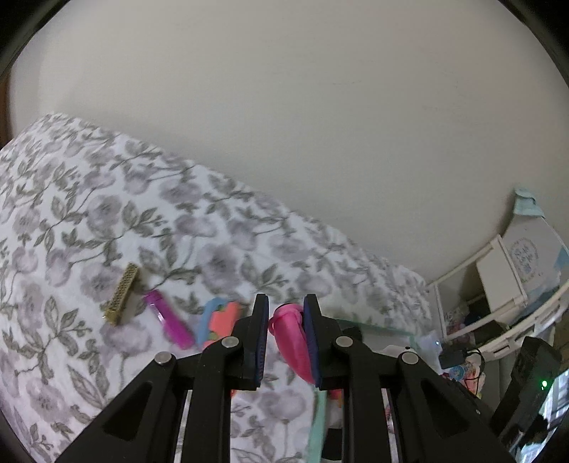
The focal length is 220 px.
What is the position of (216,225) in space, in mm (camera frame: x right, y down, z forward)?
(-106, -31, 332)

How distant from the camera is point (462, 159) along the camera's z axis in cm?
31.5

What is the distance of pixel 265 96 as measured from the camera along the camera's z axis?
0.31 m

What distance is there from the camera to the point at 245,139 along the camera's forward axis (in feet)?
1.20

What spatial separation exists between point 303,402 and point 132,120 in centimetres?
60.5

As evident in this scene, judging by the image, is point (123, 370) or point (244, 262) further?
point (244, 262)

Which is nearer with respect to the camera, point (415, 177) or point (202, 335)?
point (202, 335)

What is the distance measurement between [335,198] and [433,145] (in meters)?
0.24

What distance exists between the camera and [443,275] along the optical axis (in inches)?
22.21

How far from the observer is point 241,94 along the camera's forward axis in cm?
30.7

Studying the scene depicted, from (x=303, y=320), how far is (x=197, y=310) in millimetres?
185

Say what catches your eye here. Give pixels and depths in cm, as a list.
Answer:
- pink watch (290, 338): 10.5 cm

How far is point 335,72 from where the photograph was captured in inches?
10.47

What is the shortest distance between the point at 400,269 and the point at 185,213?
0.51 m

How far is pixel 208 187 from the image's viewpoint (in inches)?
14.37

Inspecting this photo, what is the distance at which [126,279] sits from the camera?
0.678ft

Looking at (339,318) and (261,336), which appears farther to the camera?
(339,318)

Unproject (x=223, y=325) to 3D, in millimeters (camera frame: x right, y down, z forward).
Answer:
(-70, 93, 235)
